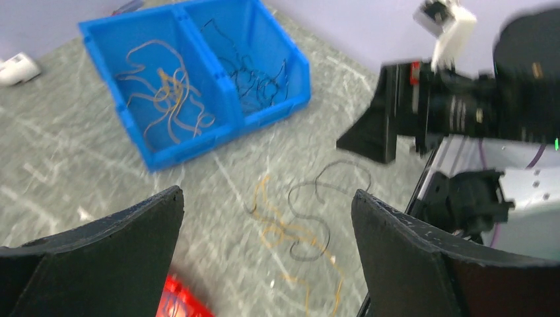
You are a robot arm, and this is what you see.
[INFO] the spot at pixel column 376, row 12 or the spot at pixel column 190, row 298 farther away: the spot at pixel column 376, row 12
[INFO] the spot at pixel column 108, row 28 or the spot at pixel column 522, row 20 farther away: the spot at pixel column 108, row 28
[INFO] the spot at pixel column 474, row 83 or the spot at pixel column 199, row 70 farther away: the spot at pixel column 199, row 70
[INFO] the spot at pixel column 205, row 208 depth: 456 mm
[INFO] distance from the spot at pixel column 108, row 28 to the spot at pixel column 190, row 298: 421 mm
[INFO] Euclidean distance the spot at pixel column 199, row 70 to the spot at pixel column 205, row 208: 230 mm
